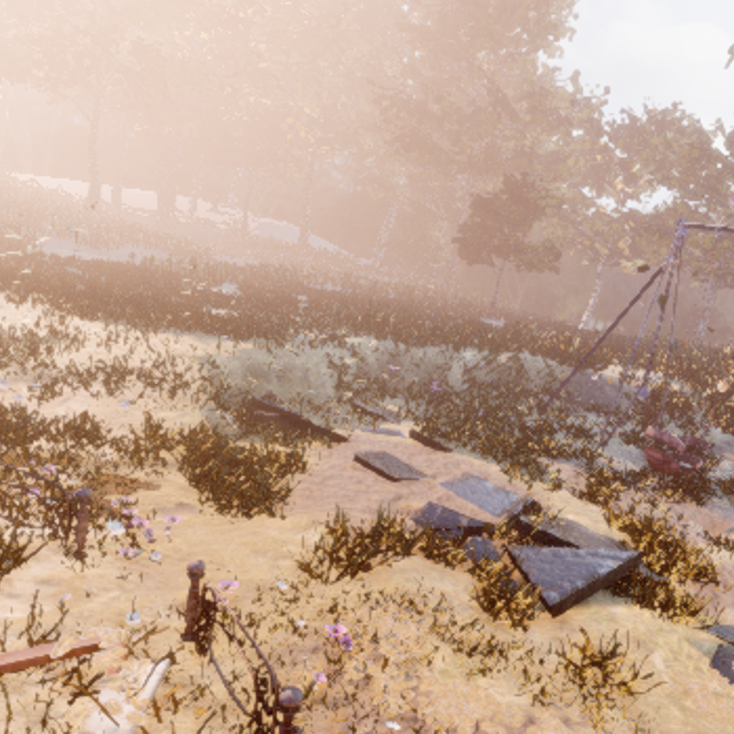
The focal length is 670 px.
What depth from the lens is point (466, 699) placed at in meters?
5.69

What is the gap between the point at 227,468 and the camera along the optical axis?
10.1m

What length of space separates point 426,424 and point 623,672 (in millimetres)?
9515

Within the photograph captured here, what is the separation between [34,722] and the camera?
5127mm

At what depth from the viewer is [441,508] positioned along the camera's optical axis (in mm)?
10790

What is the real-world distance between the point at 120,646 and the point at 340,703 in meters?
1.82

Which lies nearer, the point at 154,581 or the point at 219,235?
the point at 154,581

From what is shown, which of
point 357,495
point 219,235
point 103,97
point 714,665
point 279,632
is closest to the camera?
point 279,632

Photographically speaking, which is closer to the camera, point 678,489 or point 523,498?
point 523,498

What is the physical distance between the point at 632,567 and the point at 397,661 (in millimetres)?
4283

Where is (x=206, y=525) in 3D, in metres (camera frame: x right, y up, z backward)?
(-1.97, -2.04, -8.80)

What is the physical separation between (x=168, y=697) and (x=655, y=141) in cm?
6194

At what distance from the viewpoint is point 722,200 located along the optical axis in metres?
48.6

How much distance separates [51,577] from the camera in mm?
7126

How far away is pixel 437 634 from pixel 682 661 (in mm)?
3137

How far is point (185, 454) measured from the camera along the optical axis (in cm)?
1170

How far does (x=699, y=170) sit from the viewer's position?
4918 cm

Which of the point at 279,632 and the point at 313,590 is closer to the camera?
the point at 279,632

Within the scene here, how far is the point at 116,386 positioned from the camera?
1328 centimetres

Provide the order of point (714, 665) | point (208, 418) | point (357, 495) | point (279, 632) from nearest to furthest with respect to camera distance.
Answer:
point (279, 632)
point (714, 665)
point (357, 495)
point (208, 418)

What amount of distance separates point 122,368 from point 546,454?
30.3 ft

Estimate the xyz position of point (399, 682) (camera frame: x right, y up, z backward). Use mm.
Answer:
(312, -2827, -5847)

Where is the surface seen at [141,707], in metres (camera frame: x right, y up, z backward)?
(-1.36, -2.12, -4.28)
